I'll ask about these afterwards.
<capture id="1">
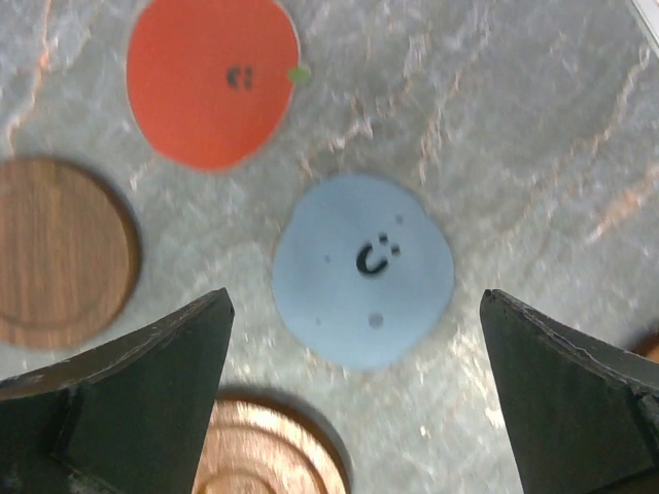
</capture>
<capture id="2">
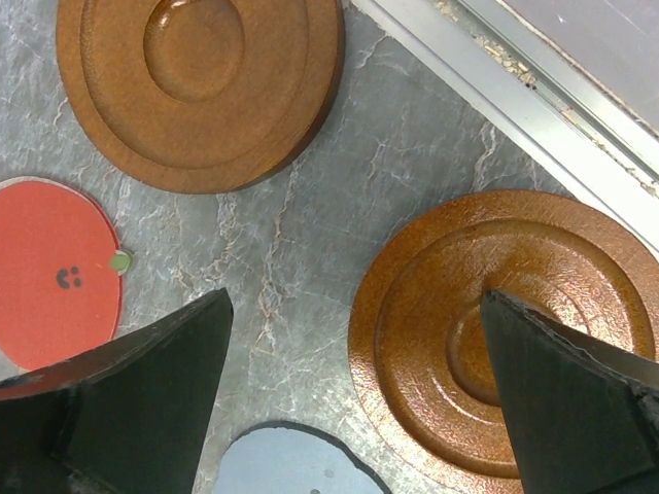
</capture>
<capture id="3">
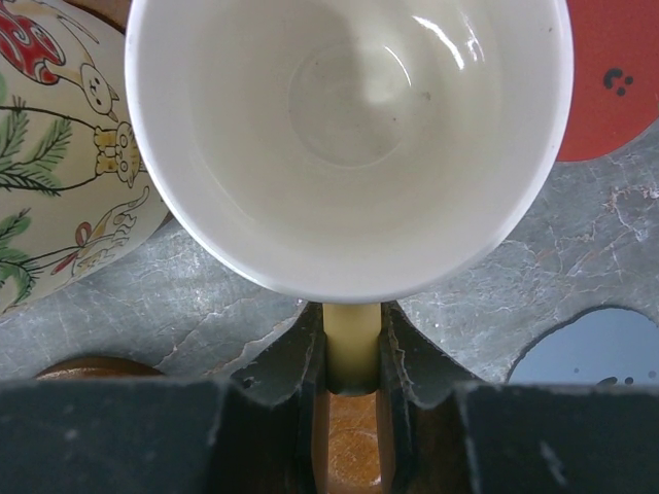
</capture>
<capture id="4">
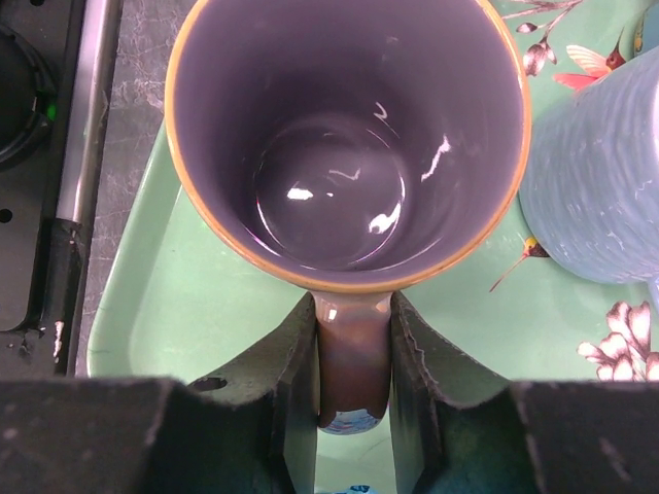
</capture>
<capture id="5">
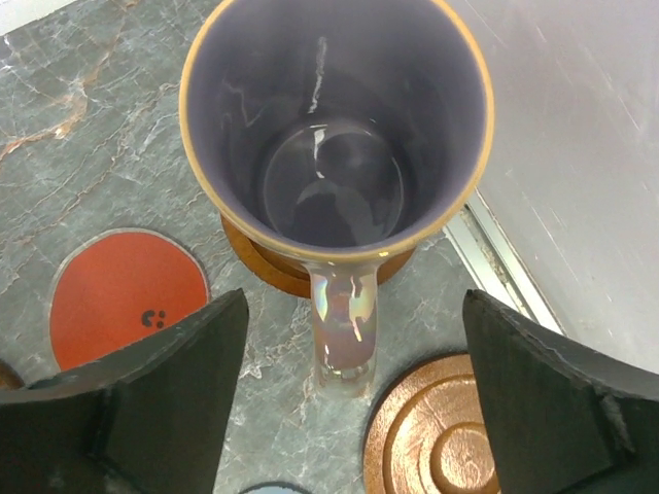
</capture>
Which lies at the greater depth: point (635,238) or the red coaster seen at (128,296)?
The red coaster seen at (128,296), I'd say.
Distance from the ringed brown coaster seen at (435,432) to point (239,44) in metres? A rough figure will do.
Best guess: 0.20 metres.
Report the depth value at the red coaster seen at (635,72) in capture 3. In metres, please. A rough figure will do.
Roughly 0.17 metres.
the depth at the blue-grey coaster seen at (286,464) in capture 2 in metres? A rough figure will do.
Close to 0.18 metres.
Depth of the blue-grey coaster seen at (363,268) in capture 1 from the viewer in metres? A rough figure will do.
Close to 0.20 metres.
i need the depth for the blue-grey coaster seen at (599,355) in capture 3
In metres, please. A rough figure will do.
That's 0.20 metres.
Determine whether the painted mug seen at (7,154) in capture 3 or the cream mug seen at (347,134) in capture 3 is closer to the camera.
Looks like the painted mug.
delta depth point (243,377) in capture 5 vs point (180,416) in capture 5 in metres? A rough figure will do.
0.14 metres.
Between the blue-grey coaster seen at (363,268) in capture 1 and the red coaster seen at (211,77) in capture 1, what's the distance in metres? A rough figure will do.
It comes to 0.11 metres.
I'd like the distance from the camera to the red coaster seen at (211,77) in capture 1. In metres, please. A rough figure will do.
Maybe 0.20 metres.
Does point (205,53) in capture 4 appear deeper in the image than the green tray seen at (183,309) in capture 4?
No
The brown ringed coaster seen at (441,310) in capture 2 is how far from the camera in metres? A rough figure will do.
0.15 metres from the camera.
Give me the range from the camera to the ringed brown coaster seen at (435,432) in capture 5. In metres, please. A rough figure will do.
Somewhere near 0.22 metres.
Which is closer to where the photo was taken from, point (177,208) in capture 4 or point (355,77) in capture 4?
Point (355,77) in capture 4 is in front.
